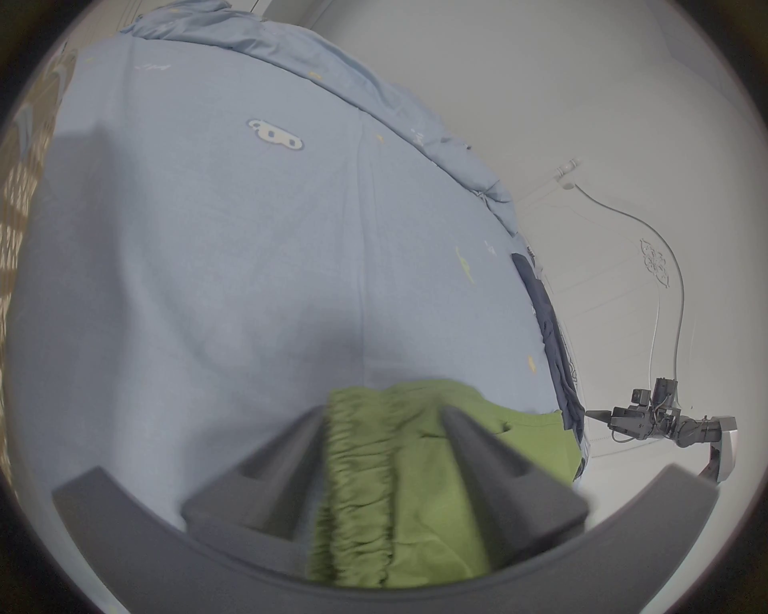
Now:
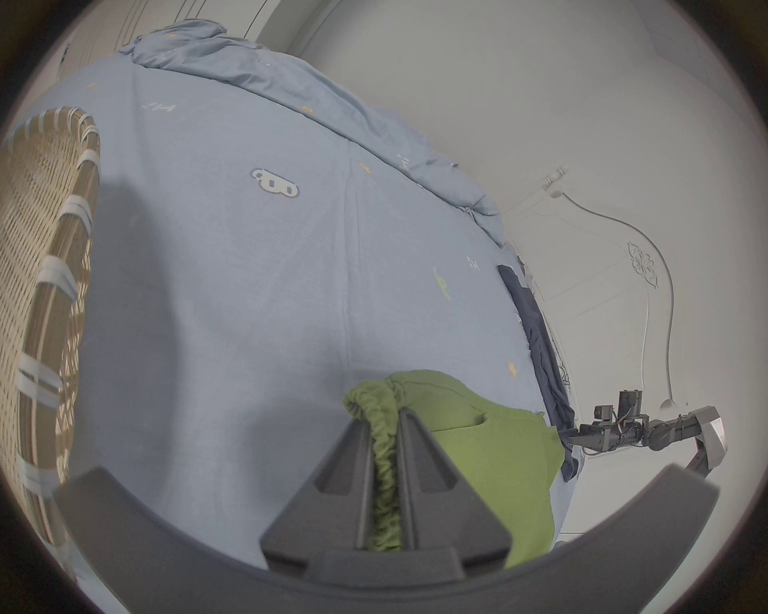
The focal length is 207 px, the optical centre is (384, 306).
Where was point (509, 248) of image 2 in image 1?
[519, 238]
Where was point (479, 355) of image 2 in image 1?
[503, 347]
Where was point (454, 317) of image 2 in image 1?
[478, 304]
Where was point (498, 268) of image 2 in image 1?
[512, 256]
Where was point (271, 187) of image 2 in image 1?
[270, 137]
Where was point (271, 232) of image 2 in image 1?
[266, 182]
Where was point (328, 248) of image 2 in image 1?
[338, 208]
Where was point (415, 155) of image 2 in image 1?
[430, 131]
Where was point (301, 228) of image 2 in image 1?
[304, 183]
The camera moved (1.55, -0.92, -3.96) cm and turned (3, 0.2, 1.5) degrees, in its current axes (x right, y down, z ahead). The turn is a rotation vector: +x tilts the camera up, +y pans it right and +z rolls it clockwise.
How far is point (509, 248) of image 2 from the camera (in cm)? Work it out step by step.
In image 1: (519, 238)
Lens distortion: too large to triangulate
Depth by eye ≈ 94.9 cm
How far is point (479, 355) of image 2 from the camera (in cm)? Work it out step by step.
In image 1: (503, 347)
Lens distortion: too large to triangulate
Depth by eye ≈ 27.6 cm
